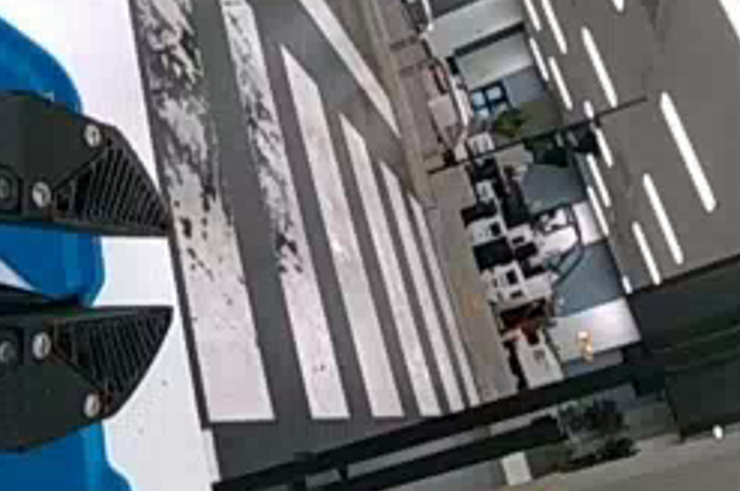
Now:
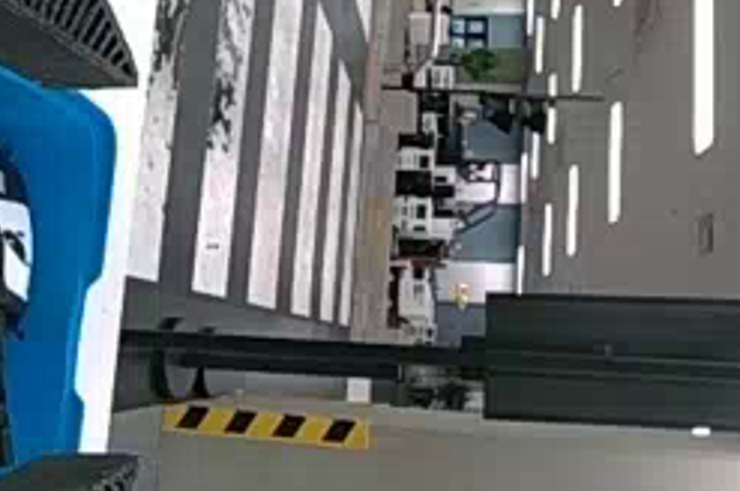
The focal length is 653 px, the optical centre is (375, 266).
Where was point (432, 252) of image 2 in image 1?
[538, 314]
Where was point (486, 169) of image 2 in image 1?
[558, 215]
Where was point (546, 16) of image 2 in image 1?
[556, 54]
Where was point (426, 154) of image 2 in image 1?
[495, 221]
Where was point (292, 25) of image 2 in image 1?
[322, 140]
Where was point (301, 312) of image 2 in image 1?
[431, 412]
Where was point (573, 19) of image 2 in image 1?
[583, 42]
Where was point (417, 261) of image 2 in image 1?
[527, 327]
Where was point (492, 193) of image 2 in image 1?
[574, 236]
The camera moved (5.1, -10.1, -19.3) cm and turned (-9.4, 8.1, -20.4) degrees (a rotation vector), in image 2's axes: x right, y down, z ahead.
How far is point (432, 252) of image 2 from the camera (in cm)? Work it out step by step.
Same point in image 1: (538, 314)
Lens distortion: small
With the camera's turn undone = (538, 314) rotated by (9.4, -8.1, 20.4) degrees = (436, 245)
Shift in y = 245 - 252 = -7 px, too small to triangulate
Depth by eye ≈ 833.5 cm
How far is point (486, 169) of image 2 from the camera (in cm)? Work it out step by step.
Same point in image 1: (558, 215)
Lens distortion: small
With the camera's turn undone = (558, 215) rotated by (9.4, -8.1, 20.4) degrees = (491, 161)
Shift in y = 161 - 169 = -8 px, too small to triangulate
Depth by eye ≈ 825.2 cm
